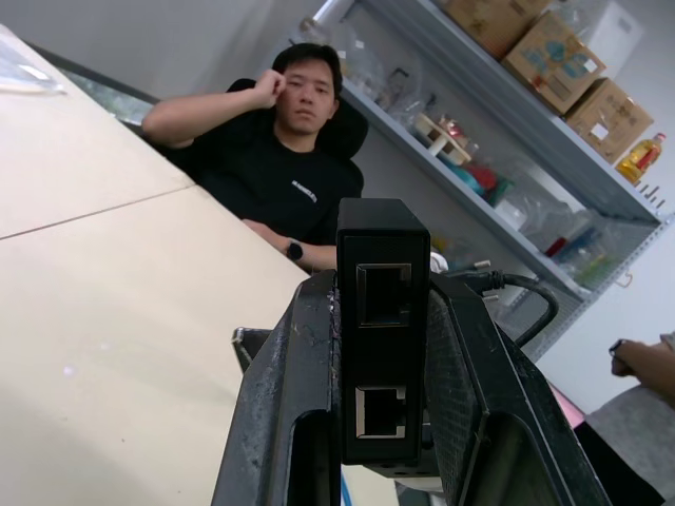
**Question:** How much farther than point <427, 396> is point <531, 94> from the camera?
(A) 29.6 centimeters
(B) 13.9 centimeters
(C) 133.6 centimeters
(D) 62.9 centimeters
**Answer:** C

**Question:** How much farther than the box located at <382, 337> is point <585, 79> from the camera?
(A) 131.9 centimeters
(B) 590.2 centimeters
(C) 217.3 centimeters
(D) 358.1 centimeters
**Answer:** A

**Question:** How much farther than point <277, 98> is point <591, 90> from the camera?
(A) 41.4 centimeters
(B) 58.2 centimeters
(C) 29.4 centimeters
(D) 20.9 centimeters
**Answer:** A

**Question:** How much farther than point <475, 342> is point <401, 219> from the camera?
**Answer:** 2.4 centimeters

